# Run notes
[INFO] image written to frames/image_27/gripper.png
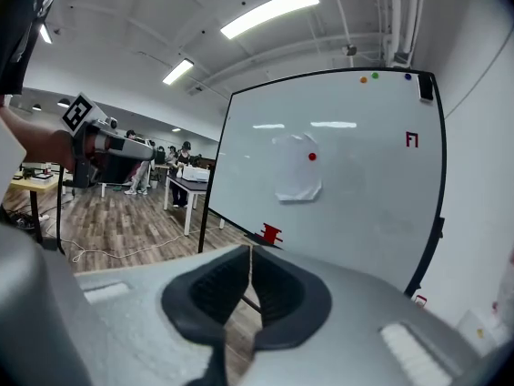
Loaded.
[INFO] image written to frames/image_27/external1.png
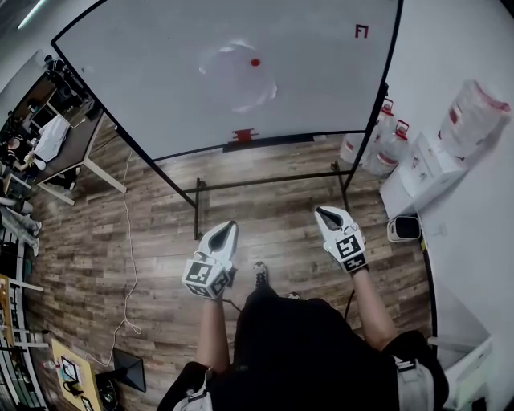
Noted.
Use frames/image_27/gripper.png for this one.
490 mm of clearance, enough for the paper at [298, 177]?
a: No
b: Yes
b
